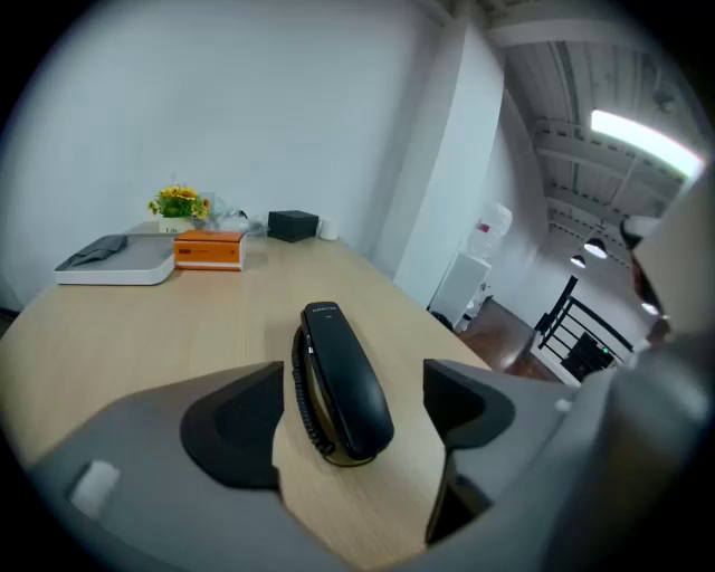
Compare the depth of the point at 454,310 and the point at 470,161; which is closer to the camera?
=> the point at 470,161
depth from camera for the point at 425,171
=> 73.5 centimetres
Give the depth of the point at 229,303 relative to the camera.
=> 24.7 centimetres
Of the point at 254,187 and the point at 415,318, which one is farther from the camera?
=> the point at 254,187
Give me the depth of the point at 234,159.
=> 49.2 centimetres
